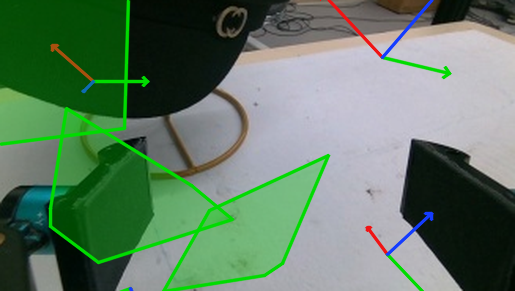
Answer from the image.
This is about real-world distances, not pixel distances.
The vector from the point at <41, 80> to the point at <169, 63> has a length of 6.7 cm.
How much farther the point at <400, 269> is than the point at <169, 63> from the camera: 3.9 cm.
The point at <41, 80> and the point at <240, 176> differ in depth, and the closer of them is the point at <41, 80>.
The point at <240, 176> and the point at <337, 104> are 16.7 cm apart.
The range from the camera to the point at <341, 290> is 21.9 cm.
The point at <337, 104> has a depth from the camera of 39.5 cm.
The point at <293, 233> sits 24.9 cm from the camera.
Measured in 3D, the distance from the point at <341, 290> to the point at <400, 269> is 4.7 cm.
